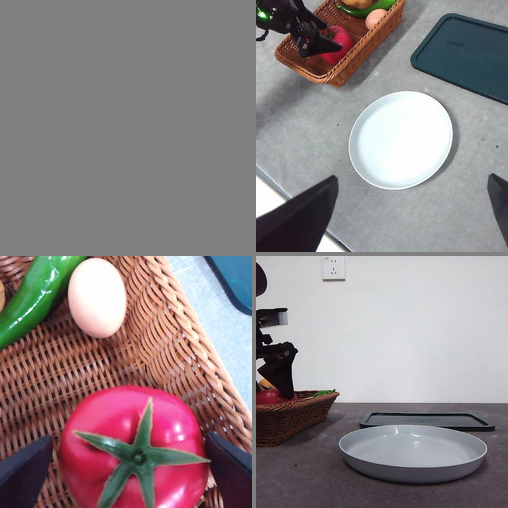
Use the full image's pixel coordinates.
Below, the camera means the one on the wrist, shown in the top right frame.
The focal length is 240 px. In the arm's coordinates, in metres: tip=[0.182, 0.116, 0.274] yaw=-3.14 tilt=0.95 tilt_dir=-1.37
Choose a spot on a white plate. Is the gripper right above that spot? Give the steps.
White plate: pixel (401, 138)
Going straight down, the gripper lands at: (459, 239)
Offset right in the picture ≈ -0.086 m
Offset up in the picture ≈ 0.160 m
Picture right, in the arm's axes = (cos(yaw), sin(yaw)) = (cos(-3.14), sin(-3.14)) = (-1.000, -0.002)
Picture up, in the arm's axes = (-sin(yaw), cos(yaw)) = (0.002, -1.000)
Move = offset right × picture right + offset up × picture up = -0.086 × (-1.000, -0.002) + 0.160 × (0.002, -1.000) = (0.086, -0.160) m
Target = tip + move = (0.182, 0.116) + (0.086, -0.160) = (0.268, -0.044) m
Distance to move = √(0.086² + (-0.160)²) = 0.182 m
Lined up (within 0.02 m)? 0.182 ≥ 0.02, so no
